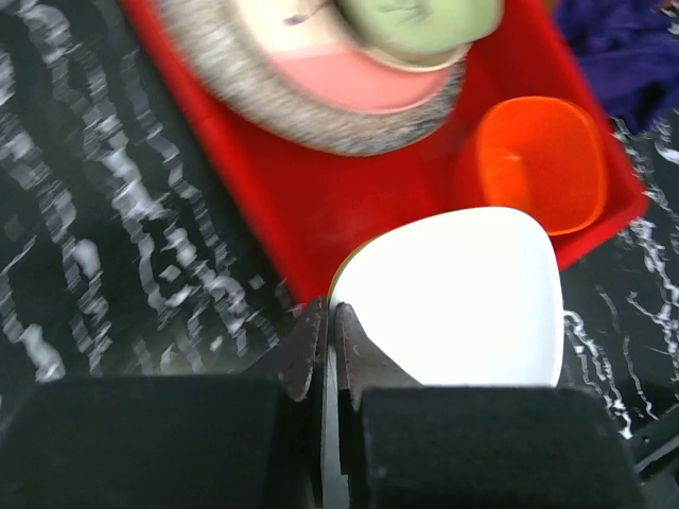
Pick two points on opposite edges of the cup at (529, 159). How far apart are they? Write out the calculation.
Real span ≈ 12.0 cm
Opposite edges: (466, 141), (607, 182)
Apparent span = √((607 − 466)² + (182 − 141)²) = 147 px
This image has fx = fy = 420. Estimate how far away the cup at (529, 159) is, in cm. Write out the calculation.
Distance from the camera = focal length × real span ÷ apparent span = 420 × 12.0 ÷ 147 = 34.3 cm
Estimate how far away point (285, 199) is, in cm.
35.2
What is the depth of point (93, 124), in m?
0.332
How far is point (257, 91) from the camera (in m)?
0.301
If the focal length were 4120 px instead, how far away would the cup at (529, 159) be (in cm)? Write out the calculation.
Distance from the camera = focal length × real span ÷ apparent span = 4120 × 12.0 ÷ 147 = 336.3 cm
